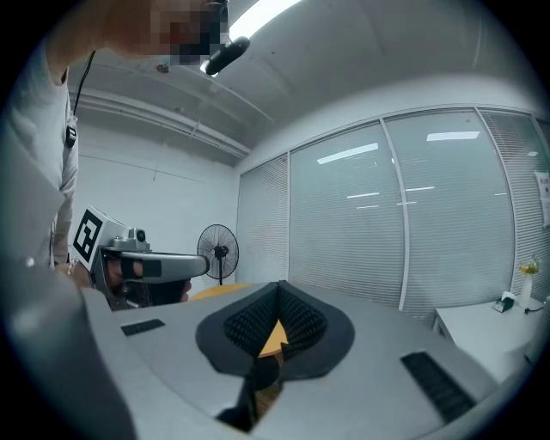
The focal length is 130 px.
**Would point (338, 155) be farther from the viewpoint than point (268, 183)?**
No

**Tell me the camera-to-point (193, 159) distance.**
1.79 metres

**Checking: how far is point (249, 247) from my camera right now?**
1.81 metres

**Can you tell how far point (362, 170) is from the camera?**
0.95 metres

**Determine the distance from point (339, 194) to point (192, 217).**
1.93 metres

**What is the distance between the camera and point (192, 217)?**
1.74 metres

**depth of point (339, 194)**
1.07 metres

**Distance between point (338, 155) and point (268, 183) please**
0.91 metres

